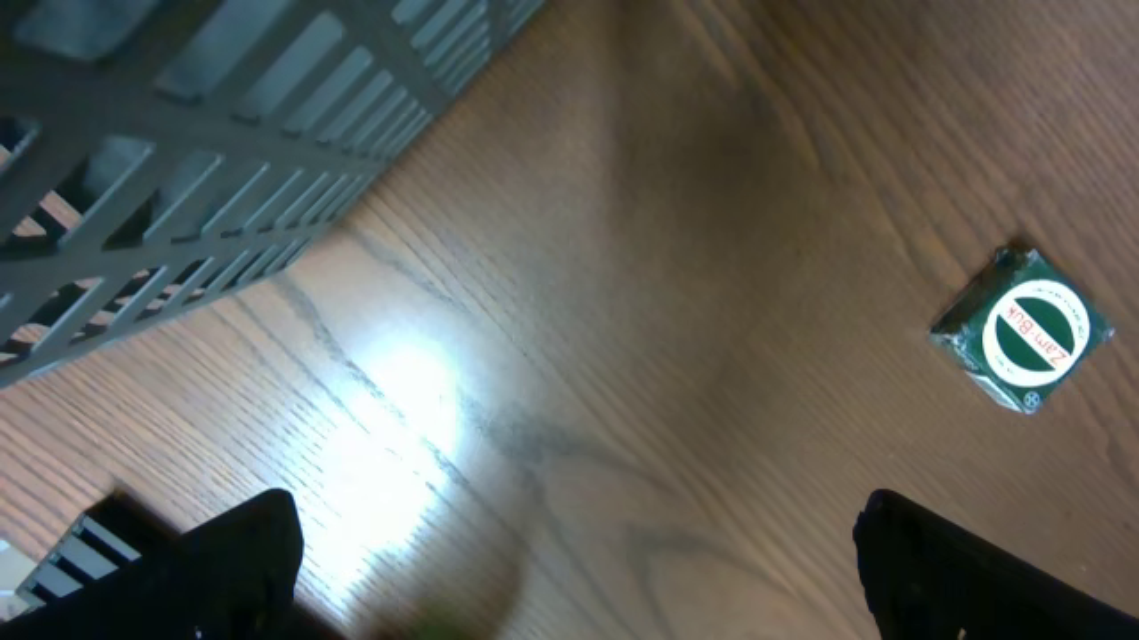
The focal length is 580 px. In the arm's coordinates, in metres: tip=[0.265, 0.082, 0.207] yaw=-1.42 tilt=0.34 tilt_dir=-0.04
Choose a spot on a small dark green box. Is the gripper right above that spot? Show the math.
Small dark green box: at (1022, 328)
Where the gripper would land: (545, 335)
Offset right in the image ≈ 0.248 m
Offset up in the image ≈ 0.008 m
Image right, in the arm's axes = (cos(yaw), sin(yaw)) = (cos(-1.42), sin(-1.42)) = (0.150, -0.989)
Image up, in the arm's axes = (-sin(yaw), cos(yaw)) = (0.989, 0.150)
Move = offset right * image right + offset up * image up = 0.248 * (0.150, -0.989) + 0.008 * (0.989, 0.150) = (0.045, -0.244) m
Target = tip + move = (0.265, 0.082) + (0.045, -0.244) = (0.310, -0.162) m
Distance to move = sqrt(0.045^2 + (-0.244)^2) = 0.248 m
Lined up (within 0.02 m)? 0.248 >= 0.02, so no
